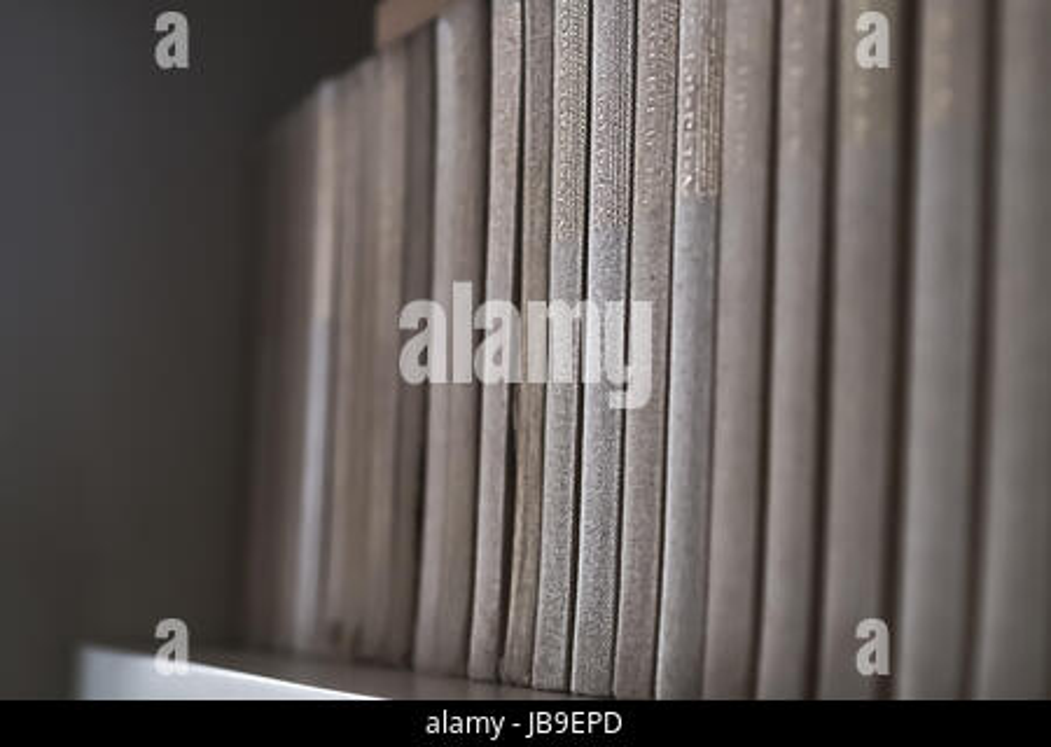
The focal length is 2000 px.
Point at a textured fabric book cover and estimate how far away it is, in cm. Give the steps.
Pixel: (412, 395)
Edge pixels: (402, 661), (426, 31)
Span in the image = sqrt((426 - 402)^2 + (661 - 31)^2) = 630 px
Physical span: about 21.5 cm
Depth = focal length * physical span / span in the image = 2000 * 21.5 / 630 = 68.3 cm
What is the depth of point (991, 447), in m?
0.500
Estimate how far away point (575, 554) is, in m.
0.600
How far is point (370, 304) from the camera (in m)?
0.705
